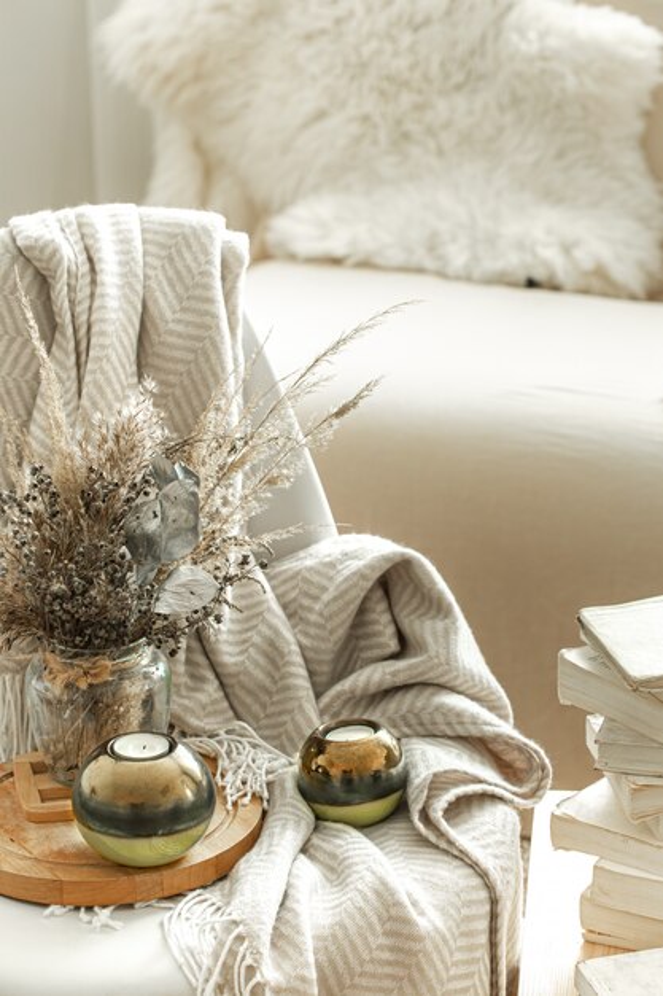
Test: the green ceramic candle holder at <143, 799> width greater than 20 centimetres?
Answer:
No
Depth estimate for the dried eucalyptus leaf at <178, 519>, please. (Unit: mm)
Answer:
Estimated at 1671 millimetres.
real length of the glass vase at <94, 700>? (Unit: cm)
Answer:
Roughly 10.8 centimetres.
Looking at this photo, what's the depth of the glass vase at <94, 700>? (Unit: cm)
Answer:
Approximately 173.3 centimetres.
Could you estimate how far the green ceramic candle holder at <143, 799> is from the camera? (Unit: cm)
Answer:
It's 165.5 centimetres away.
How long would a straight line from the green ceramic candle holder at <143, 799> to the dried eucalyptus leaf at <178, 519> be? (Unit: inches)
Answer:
7.6 inches or so.
